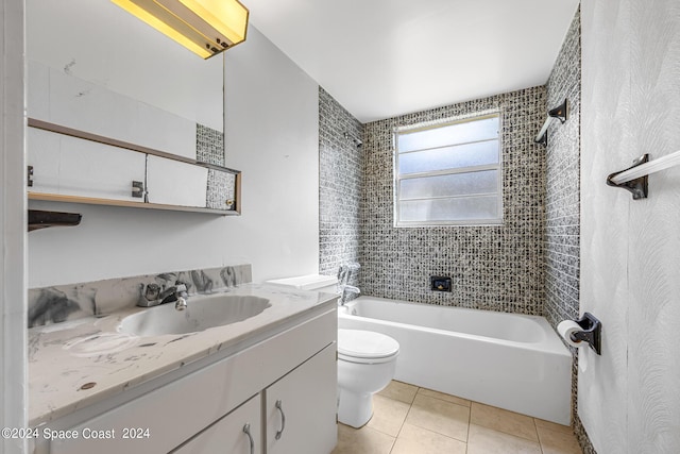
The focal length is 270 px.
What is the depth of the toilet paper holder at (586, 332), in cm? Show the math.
Endpoints: (585, 312), (600, 354)
Physical size ~ 18.3 cm
Size in pixels = sqrt((600 - 585)**2 + (354 - 312)**2) = 45 px
Distance from the camera = focal length * physical size / size in pixels = 270 * 18.3 / 45 = 109.8 cm
